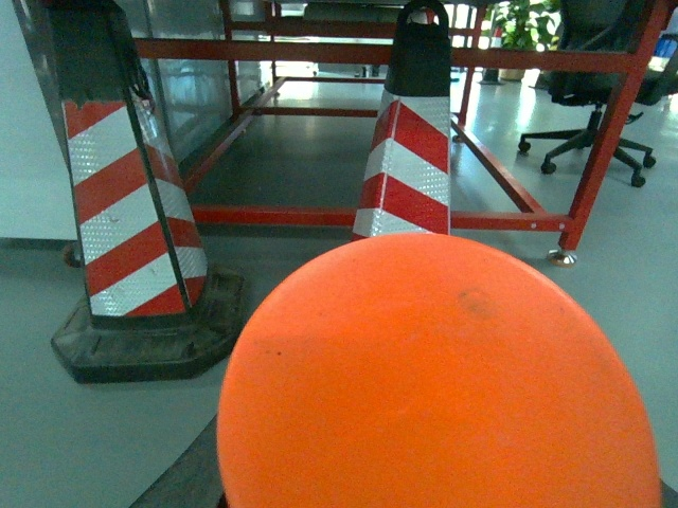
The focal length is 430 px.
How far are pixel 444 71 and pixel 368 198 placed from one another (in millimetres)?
276

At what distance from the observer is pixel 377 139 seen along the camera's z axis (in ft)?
2.79

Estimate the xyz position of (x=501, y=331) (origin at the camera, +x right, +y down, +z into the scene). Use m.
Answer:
(0.028, 0.012, 0.077)

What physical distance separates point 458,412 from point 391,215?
2.557 feet

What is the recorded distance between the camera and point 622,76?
101.1 cm

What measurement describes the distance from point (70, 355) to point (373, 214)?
64.9 cm

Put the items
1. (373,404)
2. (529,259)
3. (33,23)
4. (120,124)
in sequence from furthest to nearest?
1. (529,259)
2. (33,23)
3. (120,124)
4. (373,404)

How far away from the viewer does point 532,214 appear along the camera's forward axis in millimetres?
1250

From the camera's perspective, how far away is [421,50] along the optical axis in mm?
733

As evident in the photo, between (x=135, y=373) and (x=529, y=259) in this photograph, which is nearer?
(x=135, y=373)

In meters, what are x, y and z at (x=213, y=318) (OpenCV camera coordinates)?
(-0.287, 0.120, 0.923)

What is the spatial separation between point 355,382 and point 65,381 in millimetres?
975

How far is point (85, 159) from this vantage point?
727 millimetres

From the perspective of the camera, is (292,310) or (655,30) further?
(655,30)

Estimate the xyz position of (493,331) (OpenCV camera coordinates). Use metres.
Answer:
(0.026, 0.012, 0.077)

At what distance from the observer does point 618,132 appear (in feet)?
3.53

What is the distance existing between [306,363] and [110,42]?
78.1 cm

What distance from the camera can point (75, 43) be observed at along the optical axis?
2.171 feet

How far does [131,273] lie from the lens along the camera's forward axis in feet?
2.66

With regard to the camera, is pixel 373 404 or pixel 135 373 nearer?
pixel 373 404

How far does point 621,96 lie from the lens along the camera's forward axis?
1.03 meters

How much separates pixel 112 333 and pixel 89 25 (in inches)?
21.77

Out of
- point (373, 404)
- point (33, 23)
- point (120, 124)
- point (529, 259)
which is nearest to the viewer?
point (373, 404)
